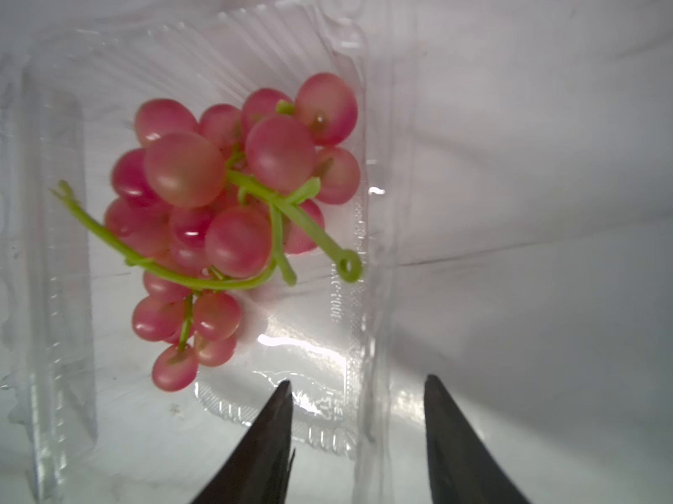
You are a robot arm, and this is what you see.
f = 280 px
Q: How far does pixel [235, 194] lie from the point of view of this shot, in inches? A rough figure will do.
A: 3
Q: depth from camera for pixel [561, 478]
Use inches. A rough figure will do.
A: 4
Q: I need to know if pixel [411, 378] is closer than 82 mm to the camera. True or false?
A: False.
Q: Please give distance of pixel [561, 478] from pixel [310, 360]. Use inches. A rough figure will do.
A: 4
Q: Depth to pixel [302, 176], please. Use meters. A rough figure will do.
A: 0.08
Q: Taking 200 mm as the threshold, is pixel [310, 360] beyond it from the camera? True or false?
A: False.
